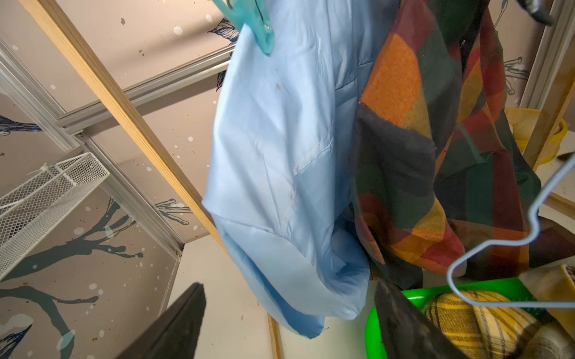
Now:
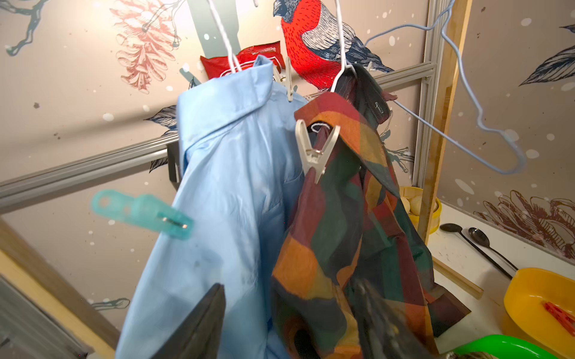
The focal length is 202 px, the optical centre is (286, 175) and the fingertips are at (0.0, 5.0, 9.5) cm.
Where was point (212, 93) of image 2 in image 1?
out of view
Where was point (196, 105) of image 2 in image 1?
out of view
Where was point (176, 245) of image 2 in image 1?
[259, 57]
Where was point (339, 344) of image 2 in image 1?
[418, 226]
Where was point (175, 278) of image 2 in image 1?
[260, 87]
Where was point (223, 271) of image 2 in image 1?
[300, 114]
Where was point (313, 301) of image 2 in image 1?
[409, 132]
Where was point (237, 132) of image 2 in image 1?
out of view
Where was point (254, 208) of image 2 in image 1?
[332, 62]
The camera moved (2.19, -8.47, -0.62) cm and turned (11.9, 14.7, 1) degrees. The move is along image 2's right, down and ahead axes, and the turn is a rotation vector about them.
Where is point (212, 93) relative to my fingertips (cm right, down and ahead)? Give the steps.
Match in image 1: out of view, so can't triangulate
Depth ≈ 15.5 cm
Right of the camera ≈ -5.6 cm
Down from the camera ≈ -5.9 cm
From the fingertips = (right, down, depth) - fingertips = (-5.6, -5.9, 15.5) - (0.0, 5.0, 9.5) = (-5.6, -10.9, 6.0) cm
Between the fingers? no
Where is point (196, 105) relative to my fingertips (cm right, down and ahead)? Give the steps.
Match in image 1: out of view, so can't triangulate
Depth ≈ 14.7 cm
Right of the camera ≈ -6.6 cm
Down from the camera ≈ -4.8 cm
From the fingertips = (right, down, depth) - fingertips = (-6.6, -4.8, 14.7) - (0.0, 5.0, 9.5) = (-6.6, -9.8, 5.2) cm
Between the fingers? no
